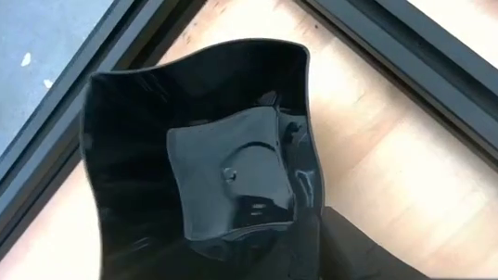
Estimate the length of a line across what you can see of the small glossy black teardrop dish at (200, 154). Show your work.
Physical size ≈ 9.1 cm
Opposite edges: (89, 178), (315, 152)
Size in the image = √((315 − 89)² + (178 − 152)²) = 227 px
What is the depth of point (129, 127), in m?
0.130
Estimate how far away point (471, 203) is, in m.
0.114
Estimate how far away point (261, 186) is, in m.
0.139
